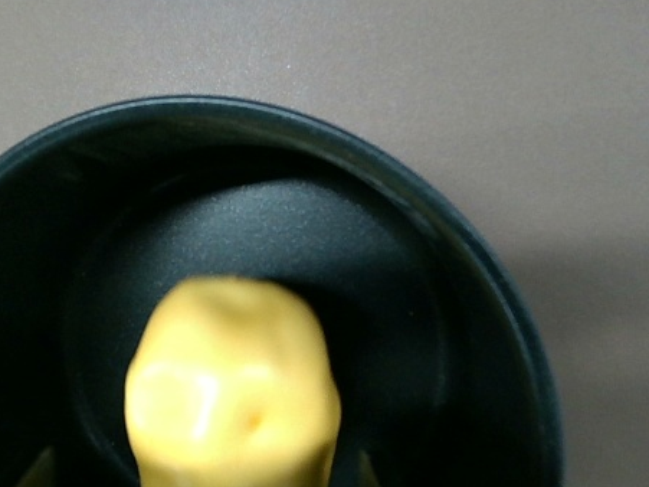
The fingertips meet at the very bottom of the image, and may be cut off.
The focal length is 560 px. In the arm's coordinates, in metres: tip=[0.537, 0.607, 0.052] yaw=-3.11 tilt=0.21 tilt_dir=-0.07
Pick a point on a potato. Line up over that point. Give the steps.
Potato: pixel (232, 418)
Spot straight below the gripper: (211, 465)
Error right in the image ≈ 0.011 m
Error up in the image ≈ 0.023 m
Image right, in the arm's axes = (cos(yaw), sin(yaw)) = (cos(-3.11), sin(-3.11)) = (-1.000, -0.032)
Image up, in the arm's axes = (-sin(yaw), cos(yaw)) = (0.032, -1.000)
Move = error right * image right + error up * image up = 0.011 * (-1.000, -0.032) + 0.023 * (0.032, -1.000) = (-0.010, -0.023) m
New position = tip + move = (0.537, 0.607) + (-0.010, -0.023) = (0.527, 0.584) m
Distance to move = sqrt((-0.010)^2 + (-0.023)^2) = 0.025 m
Lined up before the move (within 0.02 m)? 0.025 >= 0.02, so no
